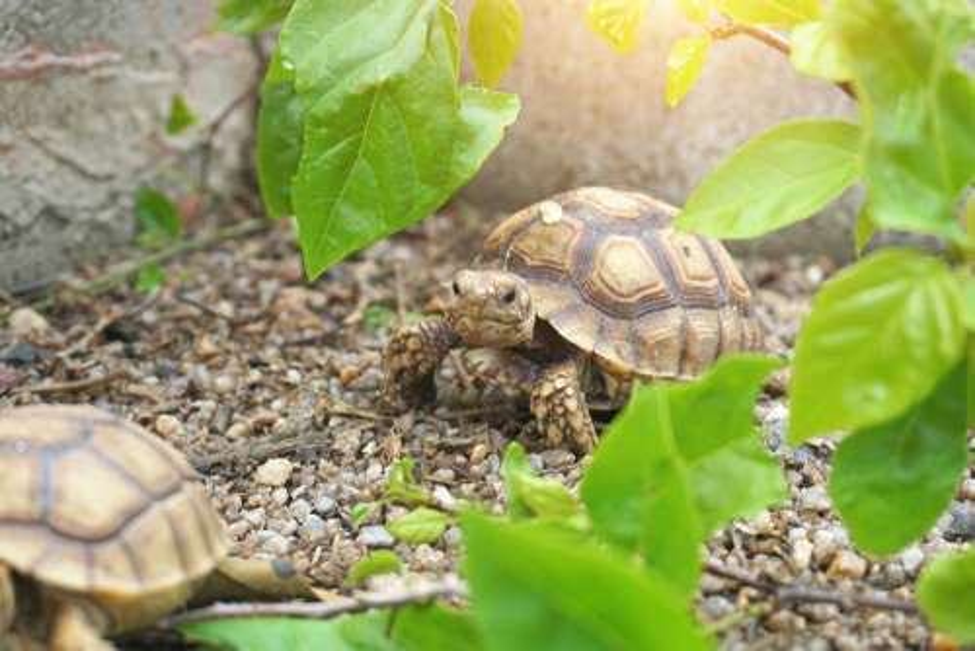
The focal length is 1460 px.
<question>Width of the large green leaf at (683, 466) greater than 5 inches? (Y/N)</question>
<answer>N</answer>
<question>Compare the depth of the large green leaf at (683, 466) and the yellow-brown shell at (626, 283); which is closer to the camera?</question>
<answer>the large green leaf</answer>
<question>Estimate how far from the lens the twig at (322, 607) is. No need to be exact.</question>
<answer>19 inches</answer>
